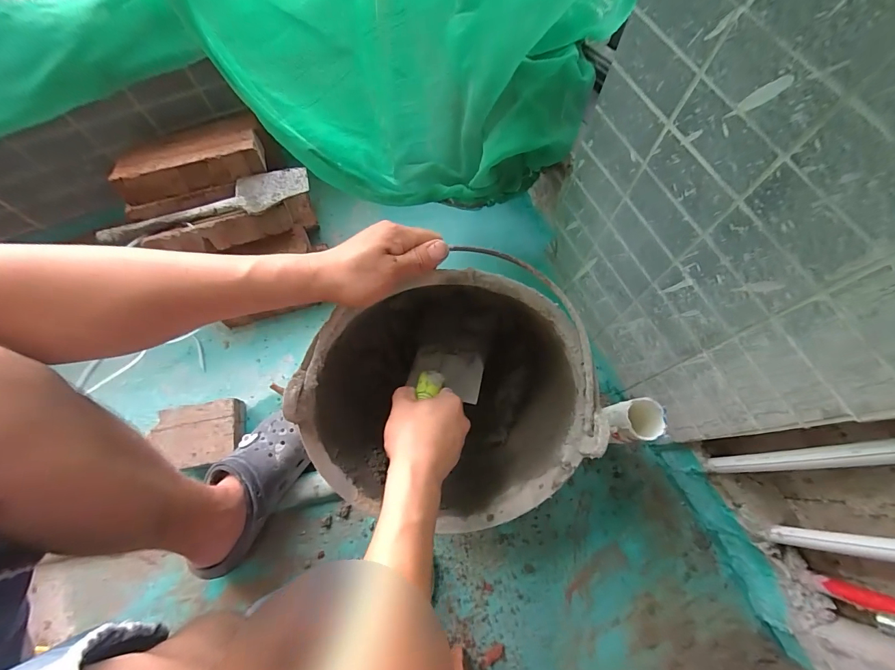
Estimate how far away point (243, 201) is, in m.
0.608
